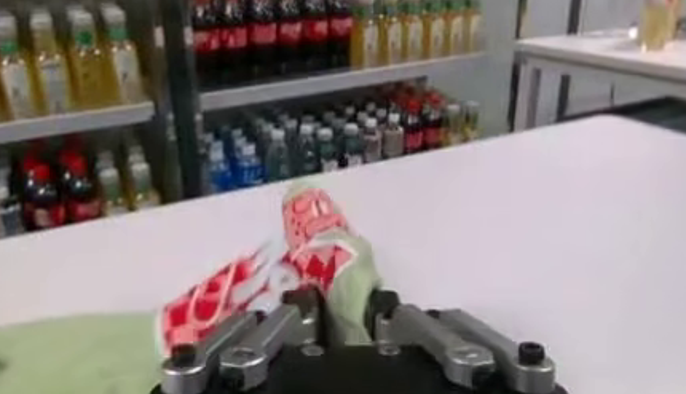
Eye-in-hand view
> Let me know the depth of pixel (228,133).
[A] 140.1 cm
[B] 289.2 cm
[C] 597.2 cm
A
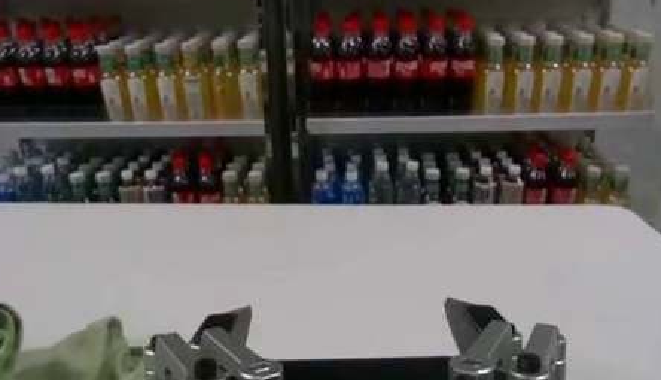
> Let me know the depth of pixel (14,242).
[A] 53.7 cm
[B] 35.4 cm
A
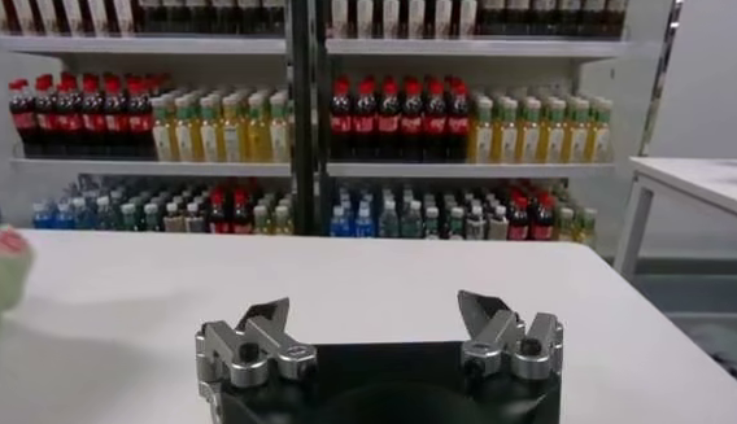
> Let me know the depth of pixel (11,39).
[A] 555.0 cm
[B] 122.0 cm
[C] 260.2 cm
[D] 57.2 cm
B
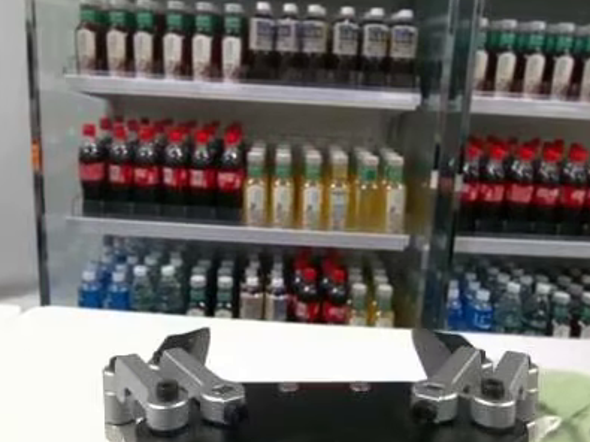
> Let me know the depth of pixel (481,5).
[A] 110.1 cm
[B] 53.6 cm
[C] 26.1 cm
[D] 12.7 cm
A
